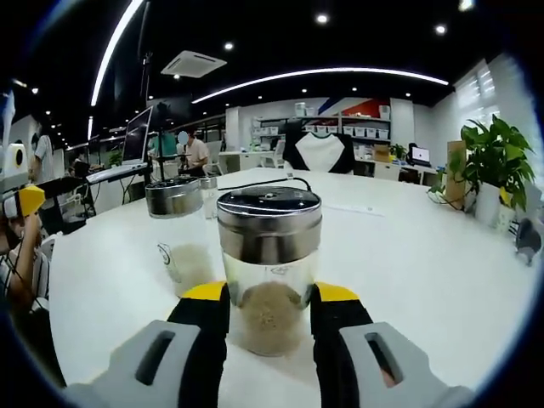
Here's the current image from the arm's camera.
Of the surface at x=265, y=154 and the white counter at x=408, y=263, the one nearer the lens is the white counter at x=408, y=263.
Going straight from the surface at x=401, y=161 to the white counter at x=408, y=263 covers 2.83 m.
The surface at x=135, y=269 sits 0.19 m from the camera.
